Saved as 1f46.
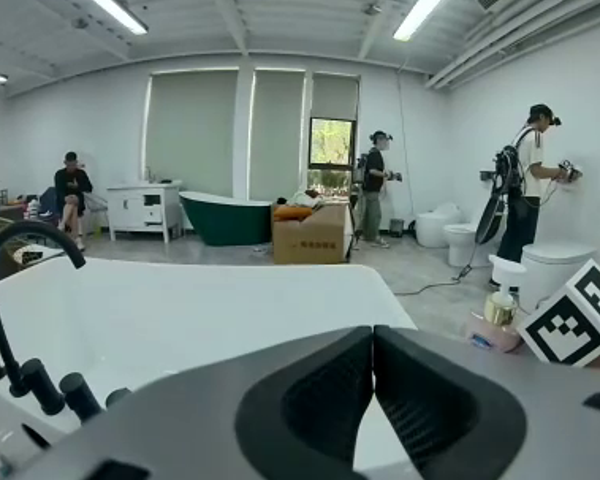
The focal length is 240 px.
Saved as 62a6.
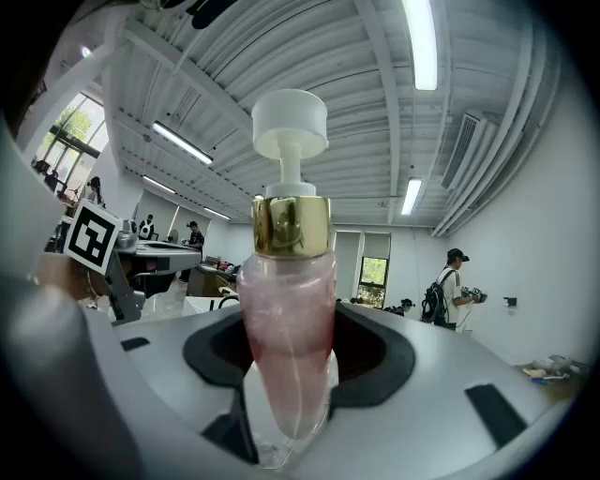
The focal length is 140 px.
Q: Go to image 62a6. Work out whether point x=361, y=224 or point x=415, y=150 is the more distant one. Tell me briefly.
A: Point x=361, y=224, by depth.
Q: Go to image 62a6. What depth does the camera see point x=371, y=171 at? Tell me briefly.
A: It's 2.04 meters away.
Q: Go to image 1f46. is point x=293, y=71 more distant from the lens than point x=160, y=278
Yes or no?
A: Yes.
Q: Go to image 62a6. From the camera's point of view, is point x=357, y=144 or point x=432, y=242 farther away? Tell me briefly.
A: Point x=432, y=242 is further away.
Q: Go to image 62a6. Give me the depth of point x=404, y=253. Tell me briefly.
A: Its depth is about 3.12 meters.
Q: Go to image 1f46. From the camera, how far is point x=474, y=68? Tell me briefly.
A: Approximately 2.11 meters.
